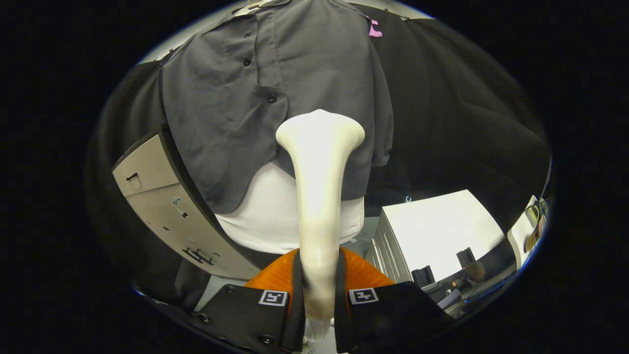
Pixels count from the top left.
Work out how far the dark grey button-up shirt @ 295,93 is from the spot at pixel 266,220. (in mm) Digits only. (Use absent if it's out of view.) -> 287
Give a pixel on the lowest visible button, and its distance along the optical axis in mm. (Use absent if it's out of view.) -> 271,98, 218 mm
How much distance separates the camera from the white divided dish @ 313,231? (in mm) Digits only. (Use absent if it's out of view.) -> absent
